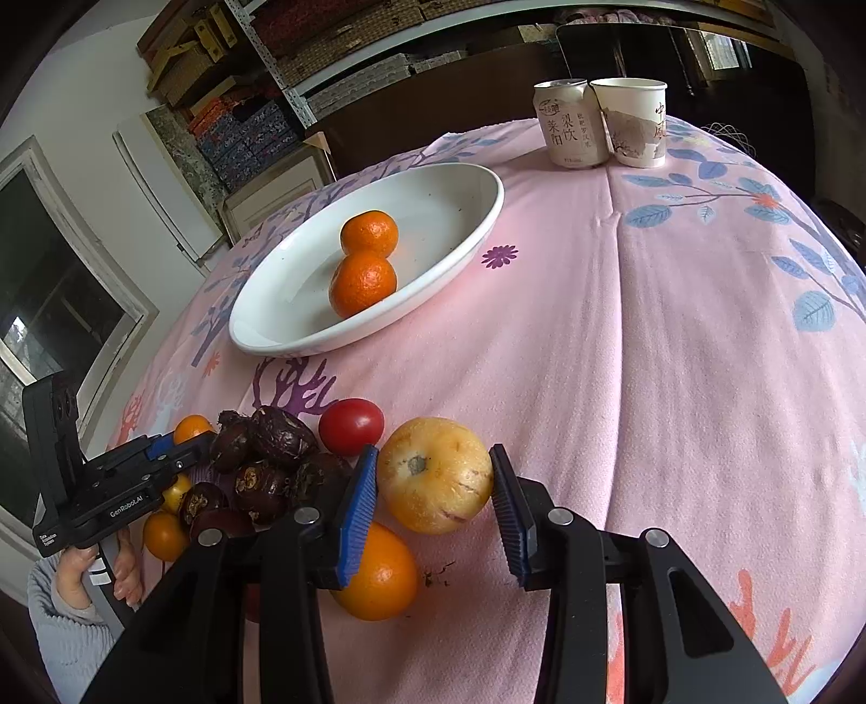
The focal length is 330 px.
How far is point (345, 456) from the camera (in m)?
0.151
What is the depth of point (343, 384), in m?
0.198
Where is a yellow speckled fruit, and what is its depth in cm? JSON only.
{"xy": [434, 474], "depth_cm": 10.2}
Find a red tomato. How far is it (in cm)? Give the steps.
Position in the image: (351, 425)
Opposite edges: (351, 398), (351, 457)
Size in the image = 457 − 398 = 59 px
Actual size ≈ 2.8 cm
Depth = focal length × actual size ÷ size in the image = 330 × 2.8 ÷ 59 = 15.7 cm
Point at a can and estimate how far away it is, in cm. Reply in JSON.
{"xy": [569, 122], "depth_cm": 22.4}
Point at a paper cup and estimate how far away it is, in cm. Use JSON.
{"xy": [633, 122], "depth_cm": 18.9}
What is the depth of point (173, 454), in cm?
17.0
